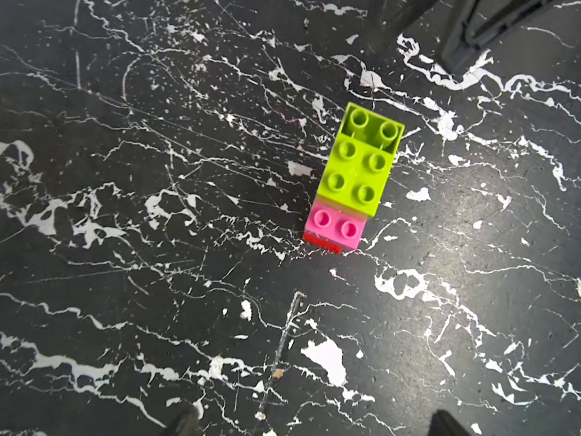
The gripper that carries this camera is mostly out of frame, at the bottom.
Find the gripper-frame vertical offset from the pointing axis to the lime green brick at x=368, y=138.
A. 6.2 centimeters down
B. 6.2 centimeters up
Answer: B. 6.2 centimeters up
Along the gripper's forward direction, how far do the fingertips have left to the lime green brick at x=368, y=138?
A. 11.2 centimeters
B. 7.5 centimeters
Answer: A. 11.2 centimeters
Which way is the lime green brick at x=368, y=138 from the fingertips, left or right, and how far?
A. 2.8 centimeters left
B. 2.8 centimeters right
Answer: B. 2.8 centimeters right
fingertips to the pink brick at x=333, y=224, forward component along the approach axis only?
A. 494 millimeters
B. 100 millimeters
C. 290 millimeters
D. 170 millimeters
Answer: B. 100 millimeters
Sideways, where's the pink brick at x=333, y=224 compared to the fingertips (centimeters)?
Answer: 1.0 centimeters right
